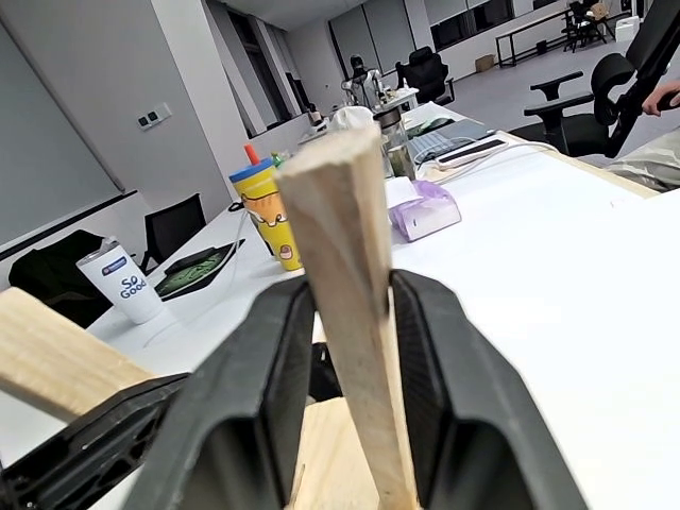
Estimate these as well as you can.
Camera distance of the surface at (547, 317)?
[A] 30 cm
[B] 17 cm
[C] 10 cm
[D] 5 cm
-> A
Would you say the surface at (402, 282) or the surface at (468, 279) is farther from the camera?
[A] the surface at (468, 279)
[B] the surface at (402, 282)
-> A
does the camera sit more than 6 cm from the surface at (324, 243)
[A] No
[B] Yes
-> B
I want to know how far the surface at (445, 150) is from the camera.
[A] 58 cm
[B] 139 cm
[C] 90 cm
[D] 37 cm
-> C
how far the surface at (289, 463) from the surface at (468, 279)
[A] 21 cm
[B] 37 cm
-> B
5 cm: is the surface at (347, 271) farther than that from the camera?
[A] No
[B] Yes
-> B
